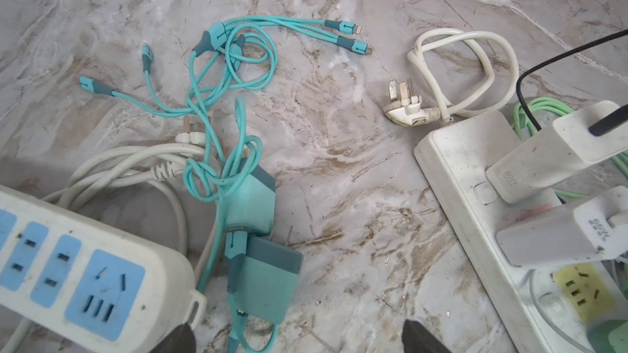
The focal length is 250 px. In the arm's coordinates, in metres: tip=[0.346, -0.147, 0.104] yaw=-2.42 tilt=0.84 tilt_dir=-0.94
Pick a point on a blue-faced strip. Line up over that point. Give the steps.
Blue-faced strip: pixel (67, 272)
Where the gripper would land: (287, 316)
Offset right in the picture: about -0.118 m
Offset up in the picture: about 0.025 m
Picture right, in the arm's axes = (cos(yaw), sin(yaw)) = (cos(-2.42), sin(-2.42)) = (-0.751, -0.661)
Picture up, in the arm's axes = (-sin(yaw), cos(yaw)) = (0.661, -0.751)
Move = offset right * picture right + offset up * picture up = -0.118 * (-0.751, -0.661) + 0.025 * (0.661, -0.751) = (0.105, 0.059) m
Goal = tip + move = (0.346, -0.147) + (0.105, 0.059) = (0.451, -0.088) m
Distance to move = sqrt(0.105^2 + 0.059^2) = 0.120 m
Lined up before moving (within 0.02 m)? 0.120 >= 0.02, so no
